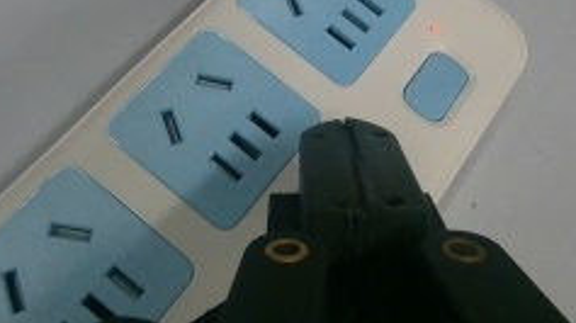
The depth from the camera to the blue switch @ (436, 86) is 13 centimetres.
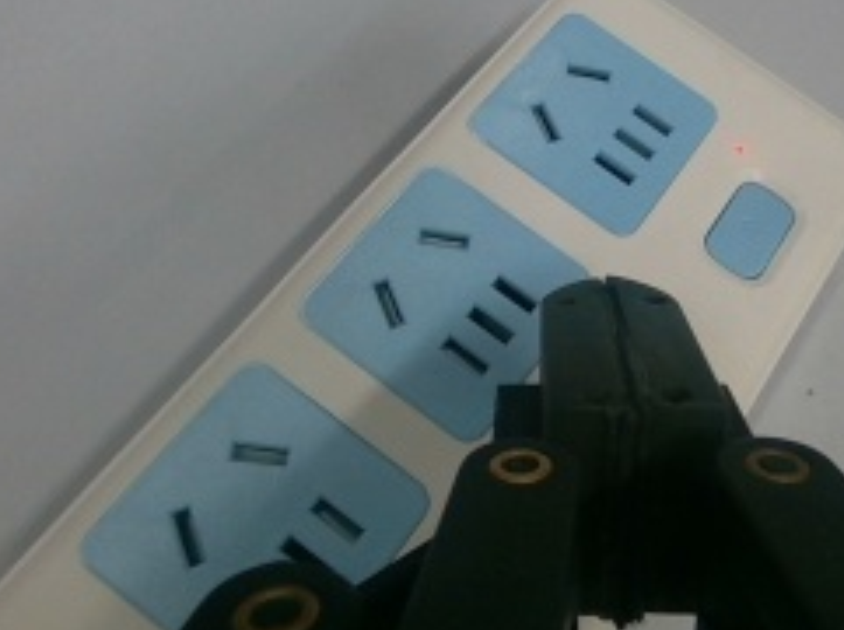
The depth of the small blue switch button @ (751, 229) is 13 centimetres.
